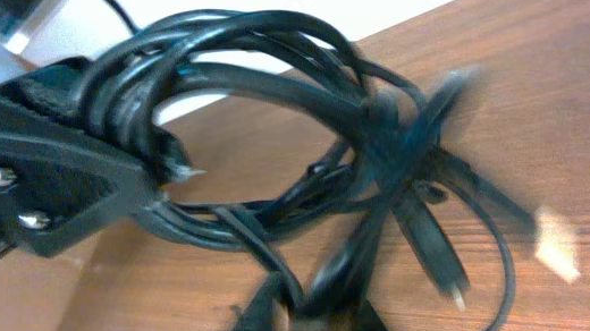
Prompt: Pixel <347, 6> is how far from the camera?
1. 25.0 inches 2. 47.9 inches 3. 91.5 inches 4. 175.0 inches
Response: 1. 25.0 inches

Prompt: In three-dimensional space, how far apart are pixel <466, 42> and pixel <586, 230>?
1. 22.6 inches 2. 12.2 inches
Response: 2. 12.2 inches

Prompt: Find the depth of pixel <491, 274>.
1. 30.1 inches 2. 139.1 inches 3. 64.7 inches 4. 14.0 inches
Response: 4. 14.0 inches

